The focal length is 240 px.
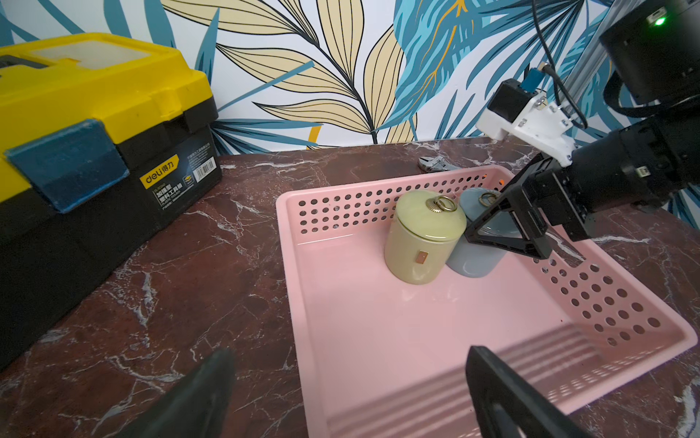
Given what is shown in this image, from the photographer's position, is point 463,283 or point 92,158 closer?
point 92,158

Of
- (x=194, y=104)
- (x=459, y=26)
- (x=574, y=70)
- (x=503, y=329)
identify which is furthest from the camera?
(x=574, y=70)

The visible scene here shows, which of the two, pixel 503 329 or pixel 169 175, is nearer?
pixel 503 329

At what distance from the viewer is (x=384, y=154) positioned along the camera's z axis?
0.53m

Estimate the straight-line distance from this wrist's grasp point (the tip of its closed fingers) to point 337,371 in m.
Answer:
0.17

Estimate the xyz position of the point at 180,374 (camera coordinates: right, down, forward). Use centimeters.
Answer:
(-16.0, 13.8, 23.1)

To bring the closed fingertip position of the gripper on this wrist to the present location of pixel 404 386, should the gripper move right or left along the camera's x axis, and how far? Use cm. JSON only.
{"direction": "right", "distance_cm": 5.3}

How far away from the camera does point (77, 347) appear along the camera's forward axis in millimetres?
238

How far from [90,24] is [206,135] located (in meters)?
0.20

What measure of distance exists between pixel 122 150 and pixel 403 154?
1.494 ft

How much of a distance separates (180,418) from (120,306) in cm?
29.0

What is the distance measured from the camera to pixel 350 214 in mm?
338

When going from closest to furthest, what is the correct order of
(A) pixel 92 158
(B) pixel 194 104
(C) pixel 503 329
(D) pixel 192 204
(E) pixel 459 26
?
(A) pixel 92 158
(C) pixel 503 329
(B) pixel 194 104
(D) pixel 192 204
(E) pixel 459 26

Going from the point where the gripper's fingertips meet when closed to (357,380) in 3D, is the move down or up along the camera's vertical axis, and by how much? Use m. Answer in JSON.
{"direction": "down", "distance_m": 0.098}

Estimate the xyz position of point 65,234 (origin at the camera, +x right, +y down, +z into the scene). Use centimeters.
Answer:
(-26.9, 1.5, 23.2)

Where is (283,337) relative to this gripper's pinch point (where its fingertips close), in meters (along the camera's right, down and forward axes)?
(-0.070, 0.069, 0.166)

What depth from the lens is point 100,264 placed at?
272 millimetres

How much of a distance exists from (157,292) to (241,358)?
0.423ft

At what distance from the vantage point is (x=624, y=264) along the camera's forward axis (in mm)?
376

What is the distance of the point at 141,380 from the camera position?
0.23 meters

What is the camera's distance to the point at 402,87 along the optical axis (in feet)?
1.73

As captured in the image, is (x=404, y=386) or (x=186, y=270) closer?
(x=404, y=386)

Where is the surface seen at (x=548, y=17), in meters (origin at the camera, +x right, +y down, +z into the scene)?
(0.429, -0.403, 0.526)

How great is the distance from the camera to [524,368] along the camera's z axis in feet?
0.85

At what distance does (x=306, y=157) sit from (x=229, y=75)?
0.18 m

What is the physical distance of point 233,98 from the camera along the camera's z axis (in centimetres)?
44.3

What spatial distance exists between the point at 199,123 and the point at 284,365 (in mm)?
301
